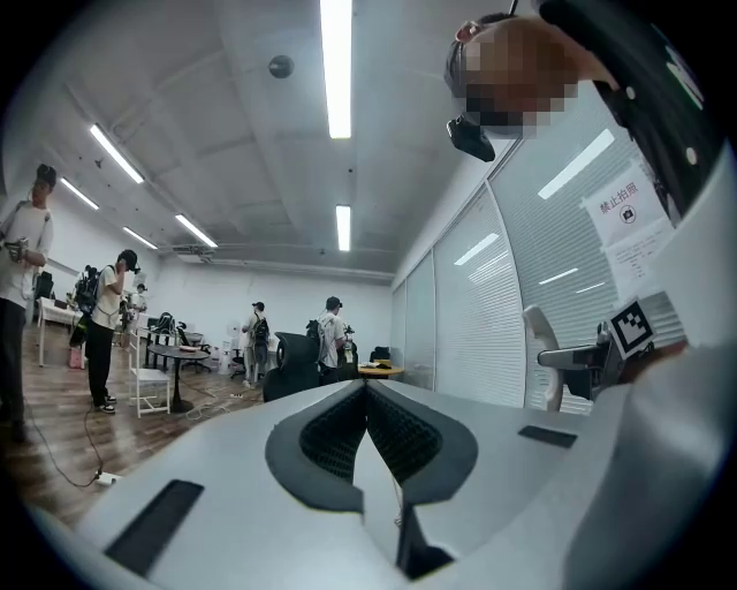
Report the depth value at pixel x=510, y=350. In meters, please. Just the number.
0.82
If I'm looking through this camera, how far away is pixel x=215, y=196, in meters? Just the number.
2.62
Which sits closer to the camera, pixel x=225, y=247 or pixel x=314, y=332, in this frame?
pixel x=314, y=332
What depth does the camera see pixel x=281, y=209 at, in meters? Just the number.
3.23
